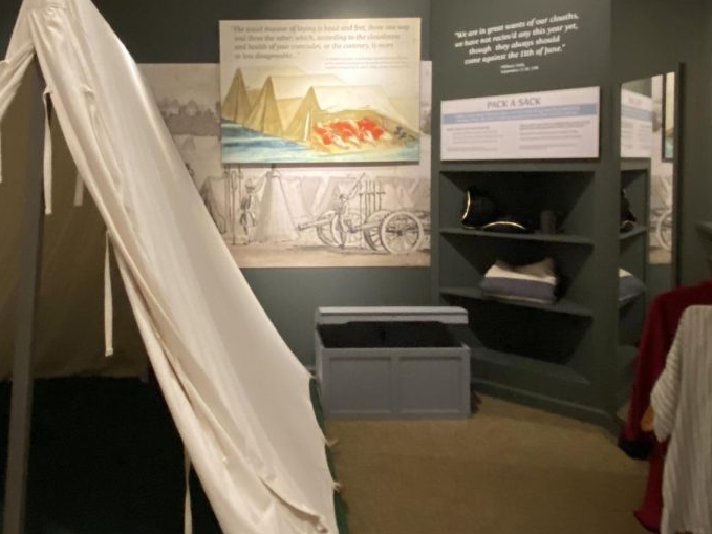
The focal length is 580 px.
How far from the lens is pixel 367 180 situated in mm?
3244

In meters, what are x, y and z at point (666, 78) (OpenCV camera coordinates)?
(1.28, -0.81, 2.56)

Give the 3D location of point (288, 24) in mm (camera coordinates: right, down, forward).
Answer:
(-374, -1339, 3030)

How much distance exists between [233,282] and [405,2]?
6.35 feet

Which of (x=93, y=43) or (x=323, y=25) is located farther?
(x=323, y=25)

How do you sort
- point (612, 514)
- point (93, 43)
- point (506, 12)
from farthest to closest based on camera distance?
point (506, 12) → point (612, 514) → point (93, 43)

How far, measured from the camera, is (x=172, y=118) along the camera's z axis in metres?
3.04

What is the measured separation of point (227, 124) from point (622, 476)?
244 cm

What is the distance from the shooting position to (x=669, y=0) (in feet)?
8.20

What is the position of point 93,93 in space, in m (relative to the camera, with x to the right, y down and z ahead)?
(-0.64, -0.42, 1.29)

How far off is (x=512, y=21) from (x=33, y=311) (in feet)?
8.67

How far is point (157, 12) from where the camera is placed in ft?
9.63

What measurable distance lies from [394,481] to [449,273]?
131cm

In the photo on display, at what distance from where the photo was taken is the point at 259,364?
6.75ft

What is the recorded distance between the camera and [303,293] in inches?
132

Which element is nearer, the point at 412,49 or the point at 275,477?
the point at 275,477

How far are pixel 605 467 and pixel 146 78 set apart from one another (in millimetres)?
2842

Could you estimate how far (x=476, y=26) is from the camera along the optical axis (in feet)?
9.98

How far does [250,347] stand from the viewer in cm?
206

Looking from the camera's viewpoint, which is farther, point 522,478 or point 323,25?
point 323,25

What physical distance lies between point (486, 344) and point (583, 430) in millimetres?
690

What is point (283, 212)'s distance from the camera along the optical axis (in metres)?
3.23

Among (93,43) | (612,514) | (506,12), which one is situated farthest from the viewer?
(506,12)
